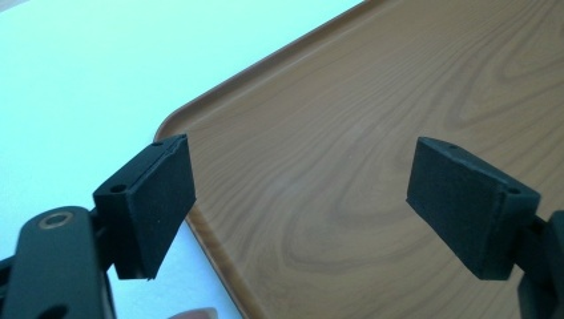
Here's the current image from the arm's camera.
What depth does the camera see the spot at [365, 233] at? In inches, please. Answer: 6.8 inches
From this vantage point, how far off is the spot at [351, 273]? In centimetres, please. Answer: 16.5 centimetres
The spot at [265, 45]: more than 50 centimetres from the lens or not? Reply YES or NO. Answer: NO
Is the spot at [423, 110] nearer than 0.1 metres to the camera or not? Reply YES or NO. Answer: NO
